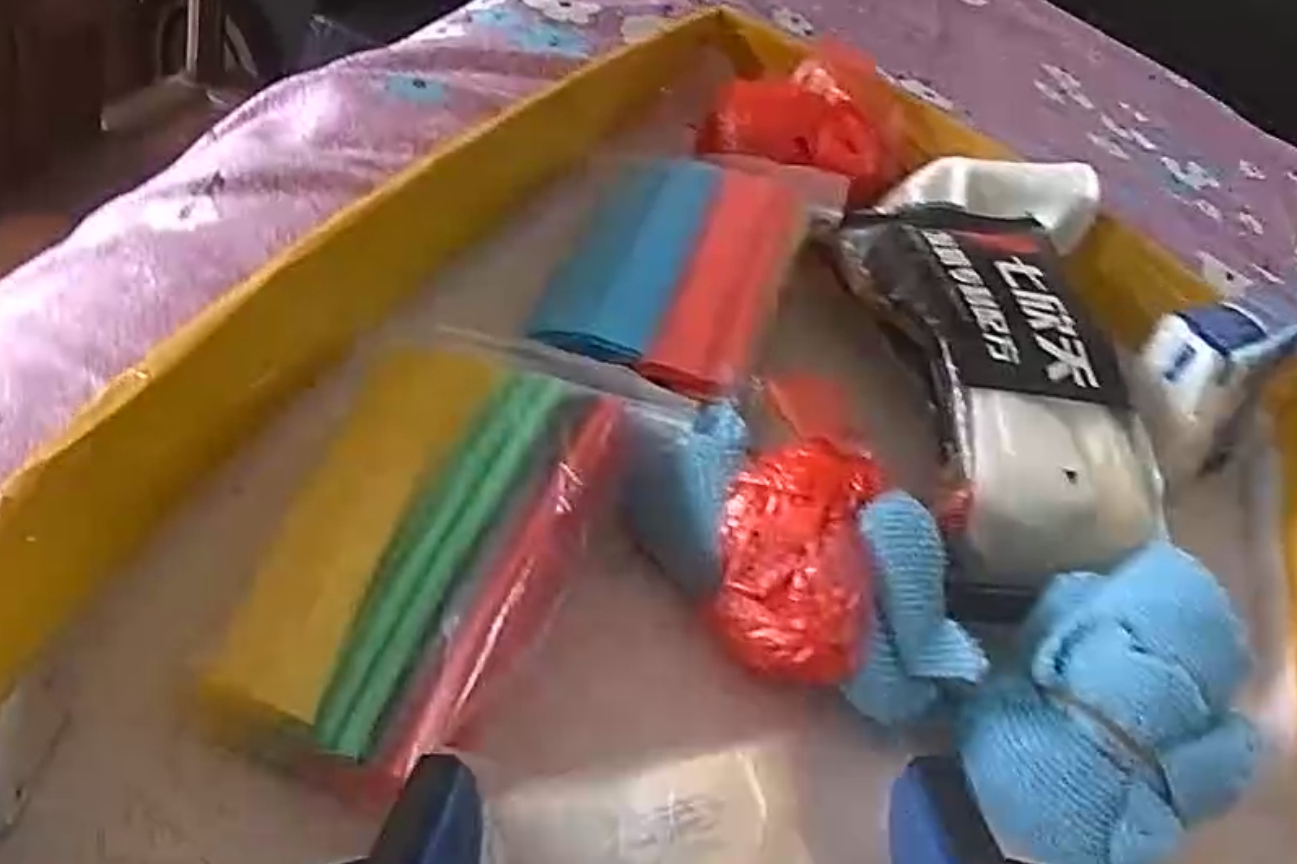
Q1. Sweeping your eyes across from the left edge, would the yellow-rimmed tray at pixel (77, 467) be seen after or before the midpoint?
A1. before

Q2. If you faced the camera, which of your ears, left or right, would be farther from the packaged white sock at pixel (1037, 402)?
A2. right

Q3. Which image half, right or left, should the arm drop a lid in so it is on the other side from the packaged white sock at pixel (1037, 402)?
A3. left

